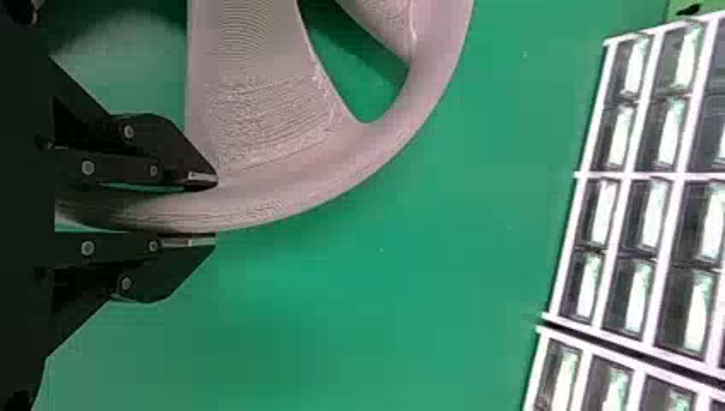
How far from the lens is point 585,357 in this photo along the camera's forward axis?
1.152 ft

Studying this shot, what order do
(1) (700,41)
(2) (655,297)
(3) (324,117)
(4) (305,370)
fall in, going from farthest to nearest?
1. (1) (700,41)
2. (2) (655,297)
3. (4) (305,370)
4. (3) (324,117)

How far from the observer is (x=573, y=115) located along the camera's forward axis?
0.400m

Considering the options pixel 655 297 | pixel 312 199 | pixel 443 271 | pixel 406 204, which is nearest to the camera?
pixel 312 199

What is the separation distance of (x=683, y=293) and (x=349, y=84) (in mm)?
328

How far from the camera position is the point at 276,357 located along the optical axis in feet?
0.746

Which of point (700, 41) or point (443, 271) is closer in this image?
point (443, 271)

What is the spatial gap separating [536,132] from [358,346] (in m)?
0.267

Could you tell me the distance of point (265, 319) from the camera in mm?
222

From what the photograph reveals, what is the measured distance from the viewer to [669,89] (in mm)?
359

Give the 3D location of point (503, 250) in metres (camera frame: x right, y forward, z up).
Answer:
(0.132, 0.351, -0.040)

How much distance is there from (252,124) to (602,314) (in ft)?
1.209

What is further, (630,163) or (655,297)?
(630,163)

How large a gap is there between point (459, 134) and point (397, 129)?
14.9cm

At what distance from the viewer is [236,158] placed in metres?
0.155

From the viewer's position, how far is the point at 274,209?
14.2 centimetres

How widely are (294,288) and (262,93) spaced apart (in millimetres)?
123

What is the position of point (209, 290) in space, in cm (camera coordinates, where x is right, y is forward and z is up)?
(-8.5, 20.3, -4.5)

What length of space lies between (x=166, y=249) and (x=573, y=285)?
39.0 cm

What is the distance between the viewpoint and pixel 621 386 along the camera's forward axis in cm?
32.3

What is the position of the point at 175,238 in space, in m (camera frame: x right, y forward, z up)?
(-0.065, 0.127, -0.010)

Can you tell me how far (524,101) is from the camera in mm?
350

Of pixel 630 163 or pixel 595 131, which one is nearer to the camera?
pixel 630 163
